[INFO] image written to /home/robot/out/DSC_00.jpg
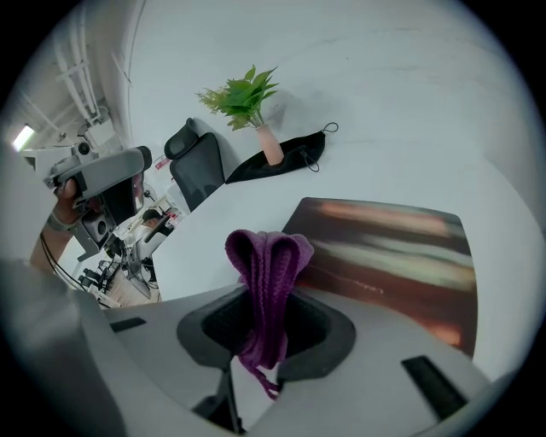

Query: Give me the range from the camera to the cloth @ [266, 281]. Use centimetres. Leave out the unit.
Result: 8.2
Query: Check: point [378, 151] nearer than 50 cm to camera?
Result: Yes.
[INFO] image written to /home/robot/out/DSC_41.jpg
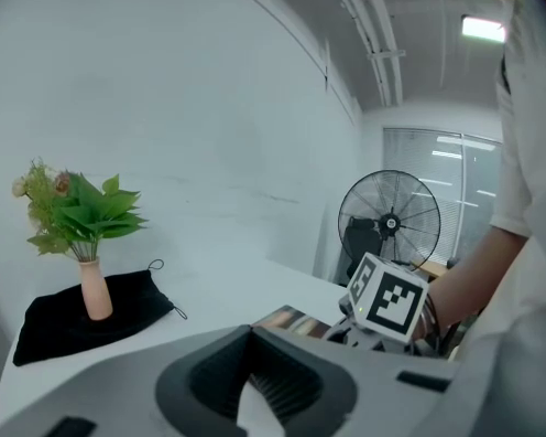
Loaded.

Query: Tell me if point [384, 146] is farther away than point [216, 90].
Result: Yes.
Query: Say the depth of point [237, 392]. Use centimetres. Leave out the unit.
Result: 6.6
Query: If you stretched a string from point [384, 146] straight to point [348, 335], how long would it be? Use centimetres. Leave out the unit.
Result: 280.4
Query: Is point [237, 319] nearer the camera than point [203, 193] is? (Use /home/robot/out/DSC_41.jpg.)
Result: Yes.
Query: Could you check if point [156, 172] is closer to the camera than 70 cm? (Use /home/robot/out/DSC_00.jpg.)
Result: No.
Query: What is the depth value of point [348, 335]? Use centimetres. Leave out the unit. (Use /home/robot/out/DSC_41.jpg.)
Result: 17.2
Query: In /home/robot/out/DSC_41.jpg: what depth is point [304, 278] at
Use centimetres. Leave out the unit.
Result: 62.3
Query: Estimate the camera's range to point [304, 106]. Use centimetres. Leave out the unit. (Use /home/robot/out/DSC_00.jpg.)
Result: 33.8
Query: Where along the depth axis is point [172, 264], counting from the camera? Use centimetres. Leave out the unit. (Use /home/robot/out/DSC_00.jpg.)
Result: 23.8
